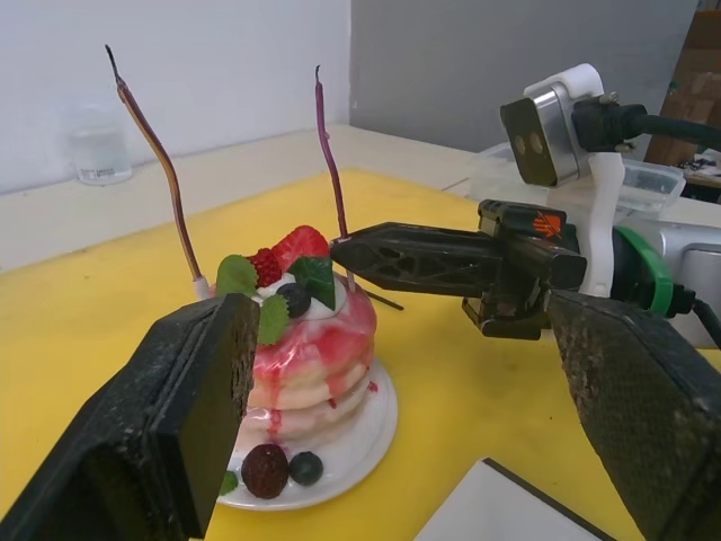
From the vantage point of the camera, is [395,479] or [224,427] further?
[395,479]

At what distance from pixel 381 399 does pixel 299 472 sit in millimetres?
60

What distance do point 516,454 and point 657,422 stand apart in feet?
0.559

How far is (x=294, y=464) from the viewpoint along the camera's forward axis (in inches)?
7.37

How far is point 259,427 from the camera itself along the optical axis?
183mm

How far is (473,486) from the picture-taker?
7.63 inches

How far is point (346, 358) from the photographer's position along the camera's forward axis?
19.1 centimetres

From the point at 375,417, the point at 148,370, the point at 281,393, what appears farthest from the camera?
the point at 375,417

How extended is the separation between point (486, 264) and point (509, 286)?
0.61 inches

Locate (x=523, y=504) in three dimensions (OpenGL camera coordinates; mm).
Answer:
(68, -100, -186)

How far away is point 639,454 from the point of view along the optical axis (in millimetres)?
69

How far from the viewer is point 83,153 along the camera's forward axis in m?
0.576

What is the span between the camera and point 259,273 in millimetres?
182

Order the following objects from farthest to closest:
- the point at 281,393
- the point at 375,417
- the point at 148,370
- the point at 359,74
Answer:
the point at 359,74 → the point at 375,417 → the point at 281,393 → the point at 148,370

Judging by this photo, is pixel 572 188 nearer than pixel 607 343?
No

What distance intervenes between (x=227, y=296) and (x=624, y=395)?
0.238 feet

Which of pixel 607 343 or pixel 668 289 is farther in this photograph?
pixel 668 289

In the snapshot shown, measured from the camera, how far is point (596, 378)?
0.265 feet

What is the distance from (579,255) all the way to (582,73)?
7.1cm

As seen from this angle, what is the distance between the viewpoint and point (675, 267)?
7.59 inches

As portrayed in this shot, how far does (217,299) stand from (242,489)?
127 mm

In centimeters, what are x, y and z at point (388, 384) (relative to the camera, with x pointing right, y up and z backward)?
(1.4, -6.4, -24.0)

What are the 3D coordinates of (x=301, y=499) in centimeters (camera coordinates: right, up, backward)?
(-2.4, -9.4, -17.8)
